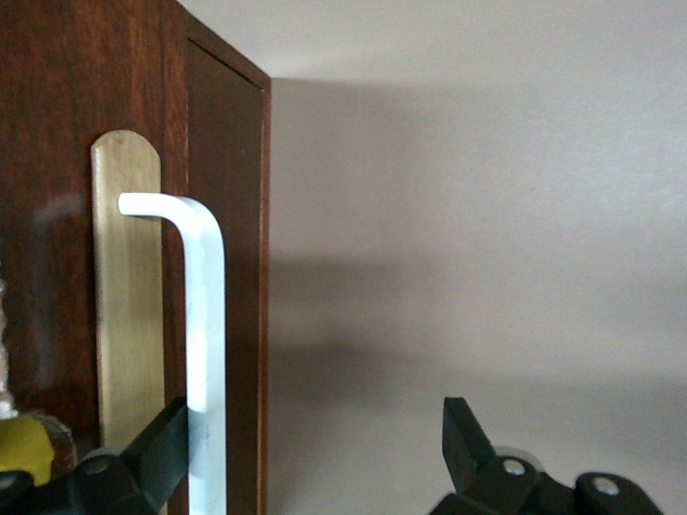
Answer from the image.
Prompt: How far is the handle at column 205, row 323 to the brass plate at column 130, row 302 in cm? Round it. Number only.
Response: 4

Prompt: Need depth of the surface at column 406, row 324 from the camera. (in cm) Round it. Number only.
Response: 27

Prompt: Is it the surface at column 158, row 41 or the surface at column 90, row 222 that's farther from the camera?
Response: surface at column 158, row 41

